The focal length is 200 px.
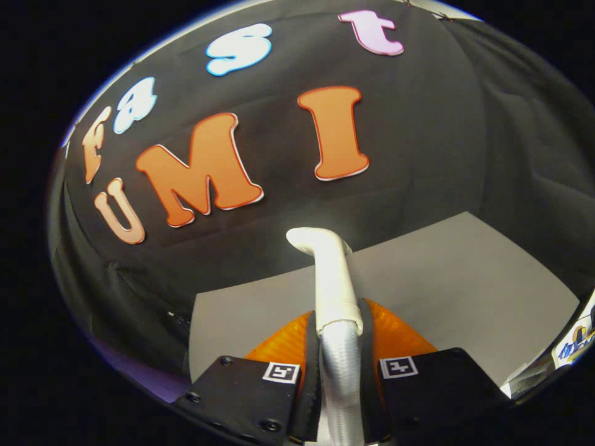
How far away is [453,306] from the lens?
0.151 metres

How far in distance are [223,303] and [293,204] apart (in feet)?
1.457

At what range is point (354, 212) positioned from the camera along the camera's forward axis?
0.684 m

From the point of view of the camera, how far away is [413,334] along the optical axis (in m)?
0.079

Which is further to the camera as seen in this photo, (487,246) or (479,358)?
(487,246)

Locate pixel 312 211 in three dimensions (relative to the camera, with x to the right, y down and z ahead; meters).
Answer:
(0.047, -0.043, 0.667)

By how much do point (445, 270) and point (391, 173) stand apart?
511 millimetres

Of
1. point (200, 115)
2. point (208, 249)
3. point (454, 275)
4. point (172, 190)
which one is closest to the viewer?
point (454, 275)

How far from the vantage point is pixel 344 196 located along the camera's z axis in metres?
0.648

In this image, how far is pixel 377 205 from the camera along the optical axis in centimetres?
67.3

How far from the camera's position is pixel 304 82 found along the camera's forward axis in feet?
1.464

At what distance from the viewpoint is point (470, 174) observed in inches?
23.77

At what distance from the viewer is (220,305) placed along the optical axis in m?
0.260

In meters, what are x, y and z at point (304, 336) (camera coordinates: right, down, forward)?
(0.001, 0.072, 0.097)

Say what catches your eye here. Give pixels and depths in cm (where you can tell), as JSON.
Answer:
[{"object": "grey table", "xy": [465, 279], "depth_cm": 17.2}, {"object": "garment steamer", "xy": [335, 297]}]

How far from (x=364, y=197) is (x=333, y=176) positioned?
14.0 centimetres

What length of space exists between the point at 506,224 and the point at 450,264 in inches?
29.72

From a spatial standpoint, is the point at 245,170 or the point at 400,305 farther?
the point at 245,170
